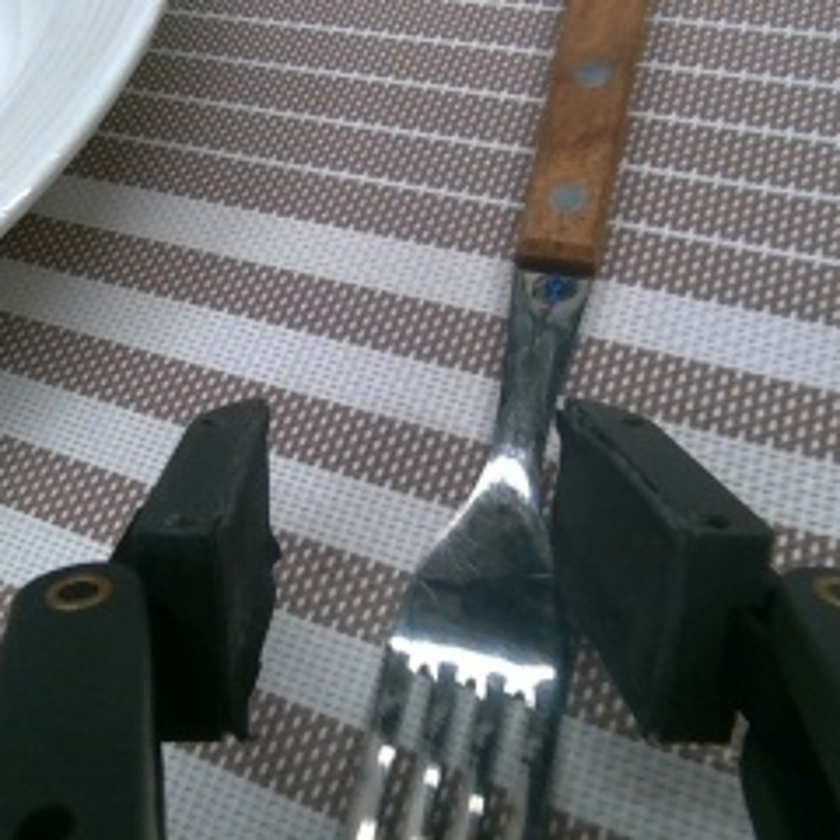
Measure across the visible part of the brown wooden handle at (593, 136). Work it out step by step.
Actual size ≈ 1.3 cm
Endpoints: (543, 126), (622, 142)
Size in the image = √((622 - 543)² + (142 - 126)²) = 81 px
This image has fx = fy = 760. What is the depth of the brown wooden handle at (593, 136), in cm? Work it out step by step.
Distance = focal length × actual size / size in the image = 760 × 1.3 / 81 = 12.2 cm
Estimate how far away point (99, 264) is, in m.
0.142
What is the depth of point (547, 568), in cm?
9.1
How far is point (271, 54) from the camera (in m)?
0.158
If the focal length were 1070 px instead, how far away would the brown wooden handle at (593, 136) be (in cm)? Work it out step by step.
Distance = focal length × actual size / size in the image = 1070 × 1.3 / 81 = 17.2 cm
